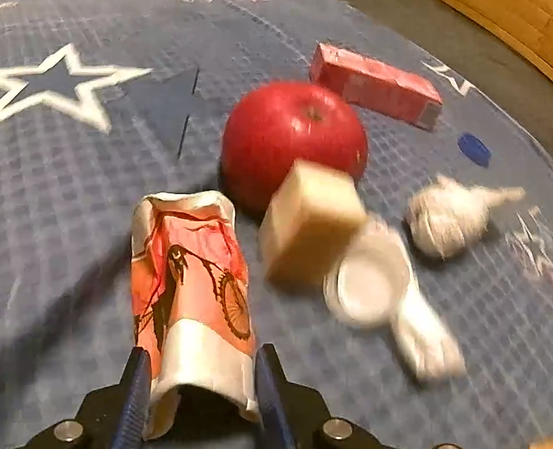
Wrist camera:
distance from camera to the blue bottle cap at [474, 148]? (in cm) I'd say 34.8 centimetres.
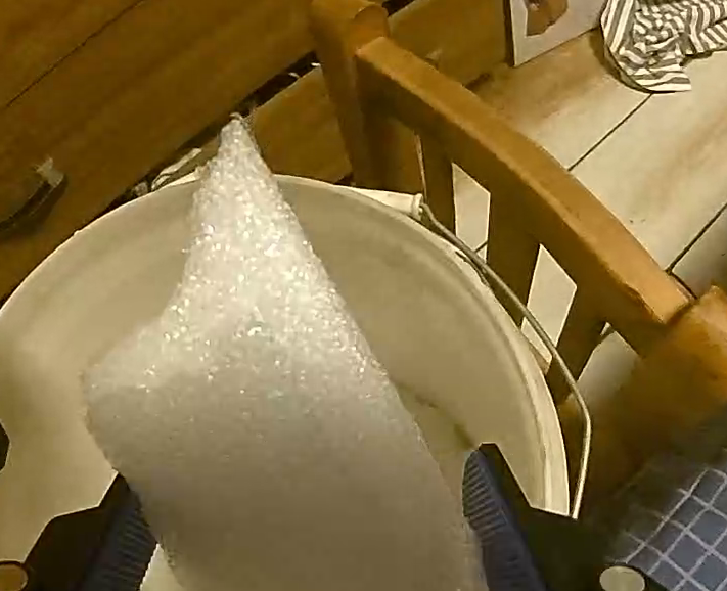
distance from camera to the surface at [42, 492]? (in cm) I'd say 25.7 centimetres.
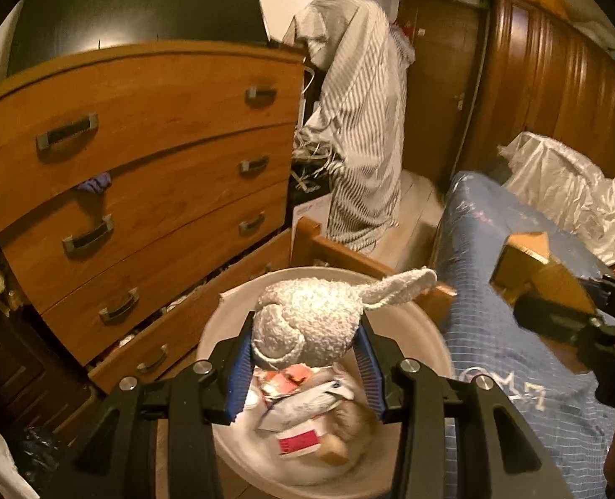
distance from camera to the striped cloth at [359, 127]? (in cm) I'd say 108.6 centimetres.
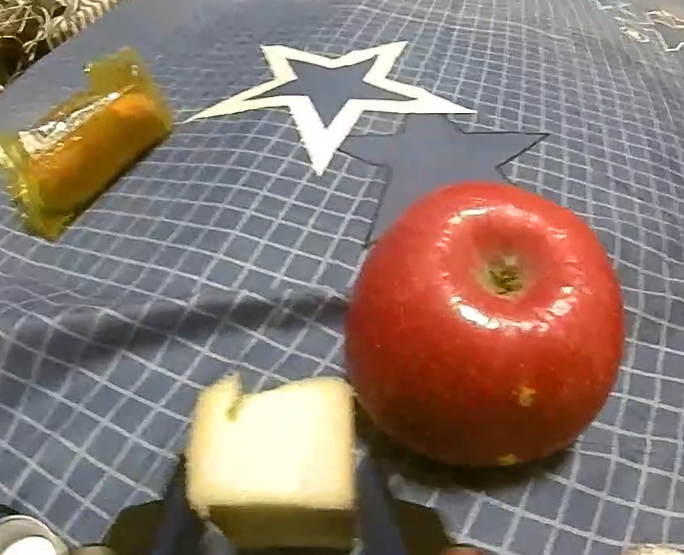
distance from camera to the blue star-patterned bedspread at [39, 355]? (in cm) I'd say 15.7 centimetres.
